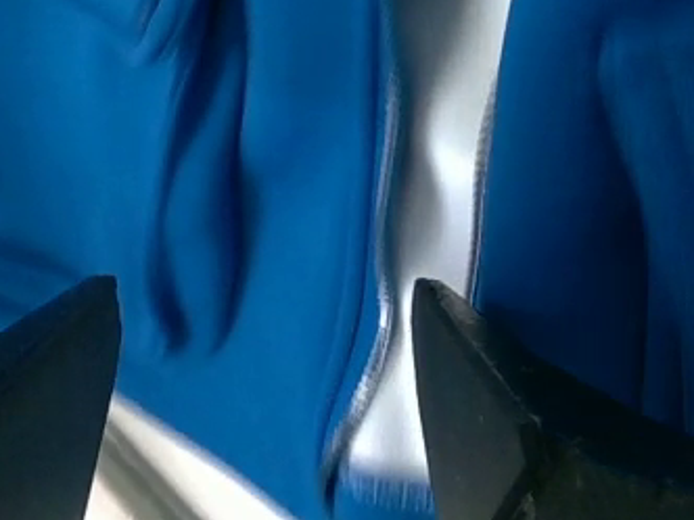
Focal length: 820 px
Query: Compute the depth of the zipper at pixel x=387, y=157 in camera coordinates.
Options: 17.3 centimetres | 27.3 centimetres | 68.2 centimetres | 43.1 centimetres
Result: 17.3 centimetres
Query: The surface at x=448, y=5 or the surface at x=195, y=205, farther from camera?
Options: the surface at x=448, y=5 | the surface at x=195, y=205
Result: the surface at x=195, y=205
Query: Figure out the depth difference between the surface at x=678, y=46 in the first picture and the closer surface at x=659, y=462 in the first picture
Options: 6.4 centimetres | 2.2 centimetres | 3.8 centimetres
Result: 3.8 centimetres
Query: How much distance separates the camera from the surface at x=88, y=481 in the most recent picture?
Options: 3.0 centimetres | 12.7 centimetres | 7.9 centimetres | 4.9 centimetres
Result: 12.7 centimetres
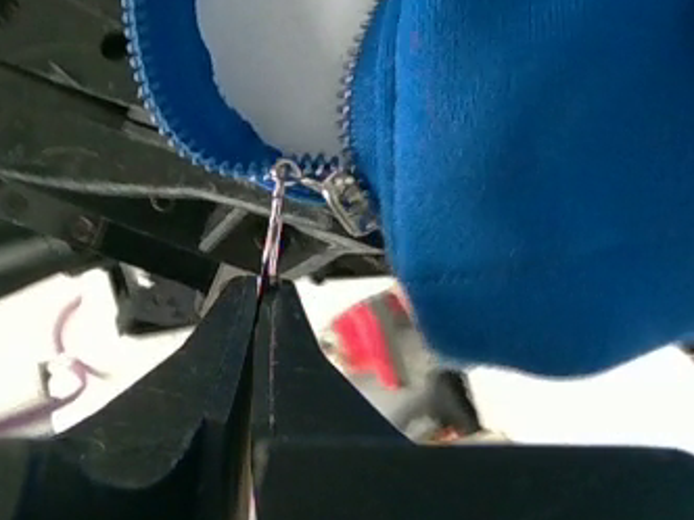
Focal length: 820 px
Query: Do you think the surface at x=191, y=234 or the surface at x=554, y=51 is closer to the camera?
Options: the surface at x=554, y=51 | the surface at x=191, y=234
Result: the surface at x=554, y=51
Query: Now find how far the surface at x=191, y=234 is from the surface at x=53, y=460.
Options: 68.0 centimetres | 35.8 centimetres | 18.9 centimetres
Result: 18.9 centimetres
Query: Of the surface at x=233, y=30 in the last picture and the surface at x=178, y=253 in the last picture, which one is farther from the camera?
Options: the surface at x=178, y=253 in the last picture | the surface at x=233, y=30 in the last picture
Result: the surface at x=178, y=253 in the last picture
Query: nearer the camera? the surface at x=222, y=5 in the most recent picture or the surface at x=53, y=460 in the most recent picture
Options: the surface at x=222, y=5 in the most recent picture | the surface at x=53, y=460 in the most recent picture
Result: the surface at x=53, y=460 in the most recent picture
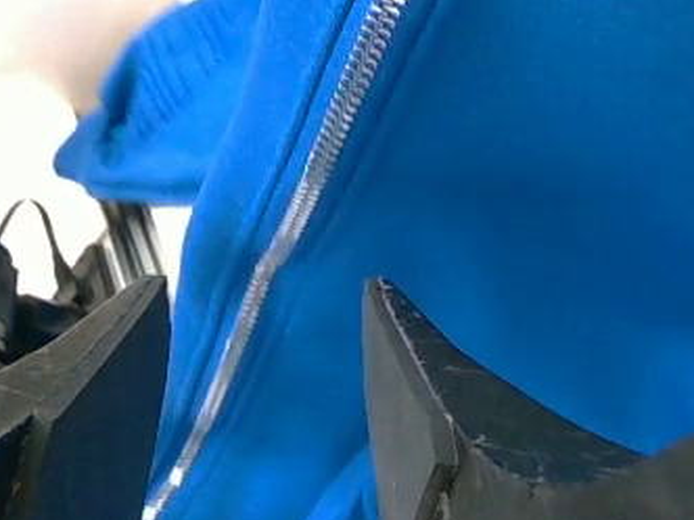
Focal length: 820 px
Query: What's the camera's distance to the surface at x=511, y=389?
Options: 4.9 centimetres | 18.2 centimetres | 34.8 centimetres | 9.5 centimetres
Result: 9.5 centimetres
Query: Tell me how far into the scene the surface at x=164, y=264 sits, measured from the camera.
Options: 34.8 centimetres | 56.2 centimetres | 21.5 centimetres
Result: 56.2 centimetres
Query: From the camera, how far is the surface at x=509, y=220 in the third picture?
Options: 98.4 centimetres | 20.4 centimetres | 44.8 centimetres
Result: 20.4 centimetres
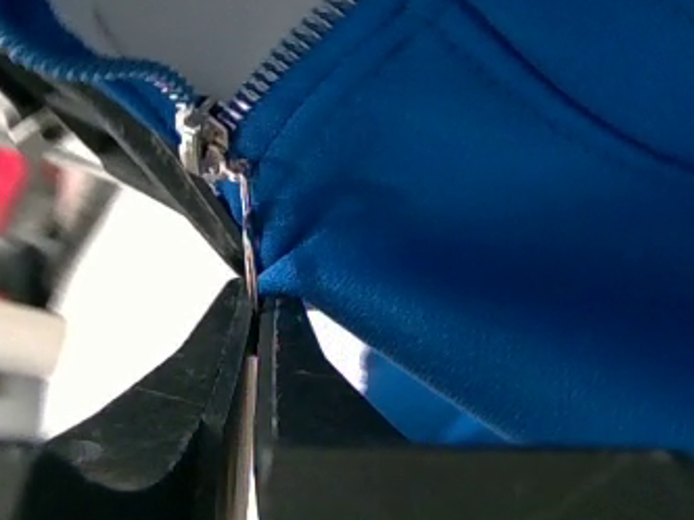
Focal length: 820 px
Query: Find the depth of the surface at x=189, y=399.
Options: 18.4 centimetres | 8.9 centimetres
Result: 8.9 centimetres
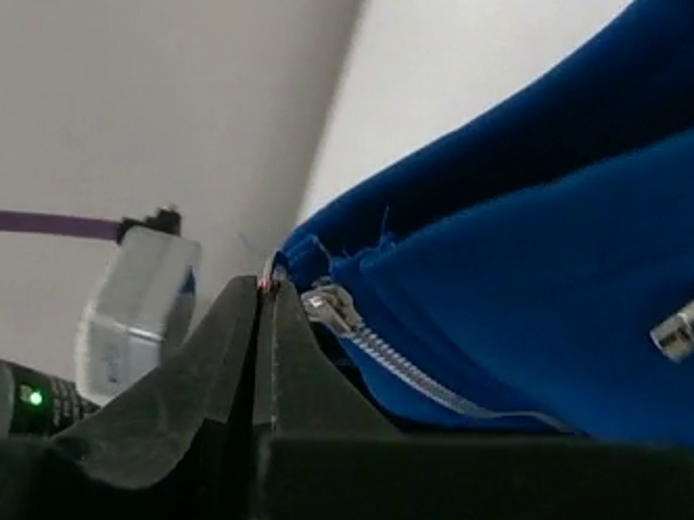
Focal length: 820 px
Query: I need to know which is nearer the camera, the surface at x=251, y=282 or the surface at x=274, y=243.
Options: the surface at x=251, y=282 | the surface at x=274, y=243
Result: the surface at x=251, y=282
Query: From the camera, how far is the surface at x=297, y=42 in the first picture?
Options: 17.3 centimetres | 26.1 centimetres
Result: 17.3 centimetres
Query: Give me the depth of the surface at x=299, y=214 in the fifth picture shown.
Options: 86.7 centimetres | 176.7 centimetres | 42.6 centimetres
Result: 86.7 centimetres
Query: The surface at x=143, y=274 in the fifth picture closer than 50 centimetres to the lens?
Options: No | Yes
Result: Yes
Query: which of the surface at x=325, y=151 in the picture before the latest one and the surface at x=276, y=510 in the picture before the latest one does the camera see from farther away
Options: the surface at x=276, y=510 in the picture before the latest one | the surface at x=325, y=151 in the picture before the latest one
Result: the surface at x=325, y=151 in the picture before the latest one
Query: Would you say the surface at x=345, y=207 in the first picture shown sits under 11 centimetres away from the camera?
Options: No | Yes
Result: No
